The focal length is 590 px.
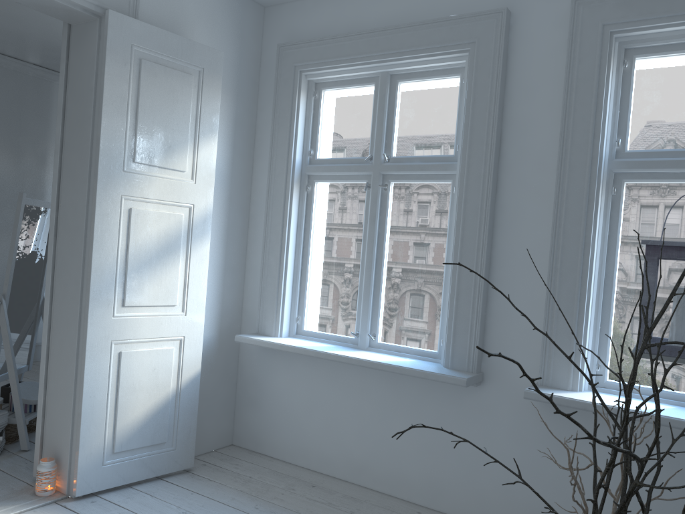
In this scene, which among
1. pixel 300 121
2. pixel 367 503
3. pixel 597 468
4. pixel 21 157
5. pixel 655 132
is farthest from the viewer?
pixel 21 157

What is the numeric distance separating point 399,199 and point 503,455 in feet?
4.73

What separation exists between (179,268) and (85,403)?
811 millimetres

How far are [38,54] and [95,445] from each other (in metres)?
3.84

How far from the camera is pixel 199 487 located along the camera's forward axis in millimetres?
3122

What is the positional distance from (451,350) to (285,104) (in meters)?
1.77

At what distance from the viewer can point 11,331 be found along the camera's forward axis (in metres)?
3.60

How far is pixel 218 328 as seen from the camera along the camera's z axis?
12.0 feet

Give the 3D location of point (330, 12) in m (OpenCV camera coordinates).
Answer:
(-0.07, -1.51, 3.50)

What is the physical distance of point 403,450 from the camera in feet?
10.4

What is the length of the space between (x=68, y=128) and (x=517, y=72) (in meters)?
2.23

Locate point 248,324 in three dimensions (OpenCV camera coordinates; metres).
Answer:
(-0.60, 0.36, 3.79)

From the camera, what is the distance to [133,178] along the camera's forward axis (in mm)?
2943

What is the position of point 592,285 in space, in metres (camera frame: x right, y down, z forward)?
(1.12, 0.08, 2.67)

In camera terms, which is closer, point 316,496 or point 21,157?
point 316,496

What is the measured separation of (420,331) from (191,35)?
6.80ft

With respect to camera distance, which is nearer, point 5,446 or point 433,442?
point 433,442

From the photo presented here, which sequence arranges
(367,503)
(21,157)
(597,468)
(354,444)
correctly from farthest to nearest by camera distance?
(21,157) > (354,444) > (367,503) > (597,468)

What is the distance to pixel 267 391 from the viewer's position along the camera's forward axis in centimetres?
370

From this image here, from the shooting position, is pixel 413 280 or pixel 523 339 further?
pixel 413 280

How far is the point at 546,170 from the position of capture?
2.81 m

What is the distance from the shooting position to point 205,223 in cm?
328

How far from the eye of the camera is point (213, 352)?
11.9 ft
